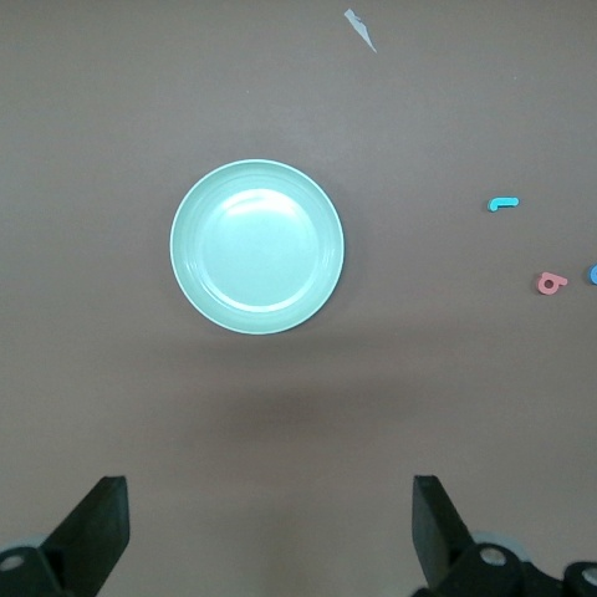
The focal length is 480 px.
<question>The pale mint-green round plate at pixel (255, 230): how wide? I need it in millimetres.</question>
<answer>197 millimeters</answer>
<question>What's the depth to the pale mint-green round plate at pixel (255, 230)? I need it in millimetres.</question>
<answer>565 millimeters</answer>
